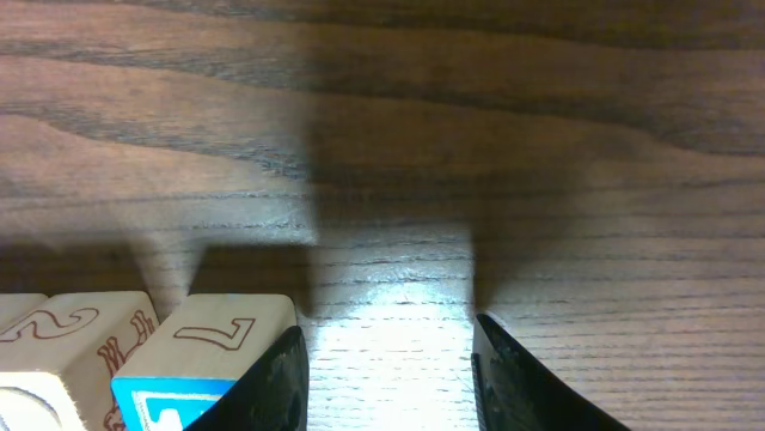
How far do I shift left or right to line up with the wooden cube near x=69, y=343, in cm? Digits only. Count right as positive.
-6.9
